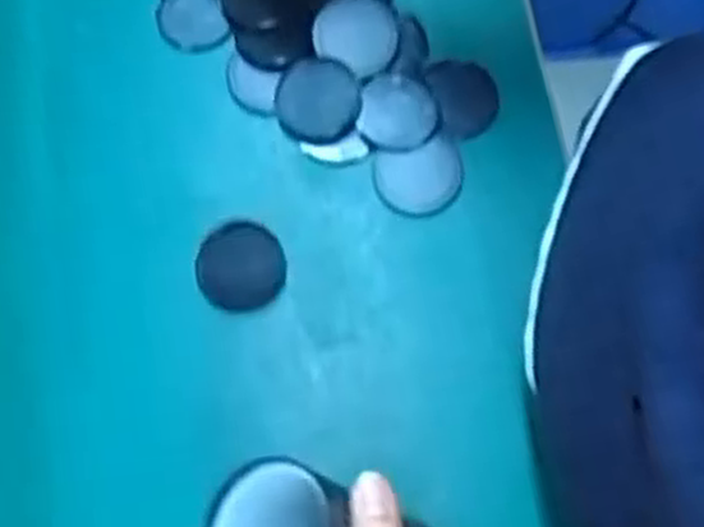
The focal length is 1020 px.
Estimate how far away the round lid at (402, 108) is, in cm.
59.2
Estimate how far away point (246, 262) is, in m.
0.563
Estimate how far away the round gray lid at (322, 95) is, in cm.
59.6
